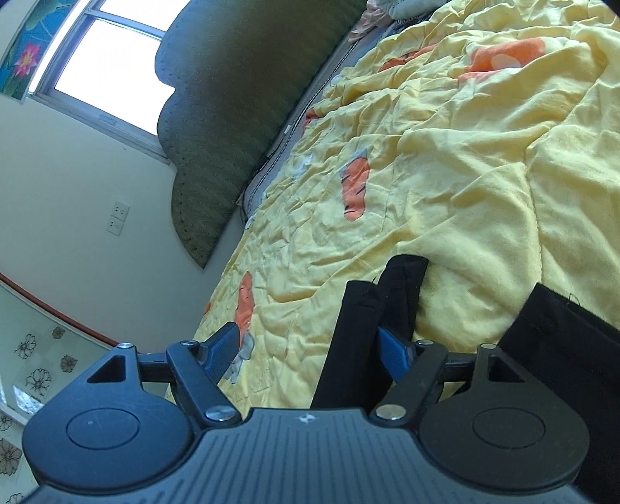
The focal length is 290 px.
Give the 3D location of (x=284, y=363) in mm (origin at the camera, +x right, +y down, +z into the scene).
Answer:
(-21, 97, 263)

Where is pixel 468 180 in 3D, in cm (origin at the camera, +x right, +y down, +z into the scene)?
(9.5, -4.7, 14.7)

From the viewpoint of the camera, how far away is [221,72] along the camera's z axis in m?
1.103

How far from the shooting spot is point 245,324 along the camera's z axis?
41.8 centimetres

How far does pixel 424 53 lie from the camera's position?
0.915 ft

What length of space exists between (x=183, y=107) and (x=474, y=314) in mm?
1400

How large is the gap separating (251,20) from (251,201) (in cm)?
94.1

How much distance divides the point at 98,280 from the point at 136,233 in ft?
1.272

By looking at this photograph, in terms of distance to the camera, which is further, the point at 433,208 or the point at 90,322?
the point at 90,322

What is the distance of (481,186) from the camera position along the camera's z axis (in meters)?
0.133

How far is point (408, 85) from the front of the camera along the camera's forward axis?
256 mm

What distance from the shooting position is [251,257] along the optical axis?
0.564 metres

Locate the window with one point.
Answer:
(104, 66)

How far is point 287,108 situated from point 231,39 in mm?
462

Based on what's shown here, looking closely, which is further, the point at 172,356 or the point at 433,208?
the point at 433,208

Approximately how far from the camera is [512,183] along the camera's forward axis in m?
0.117

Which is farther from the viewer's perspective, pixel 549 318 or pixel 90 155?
pixel 90 155

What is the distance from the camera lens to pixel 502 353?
7.7 centimetres
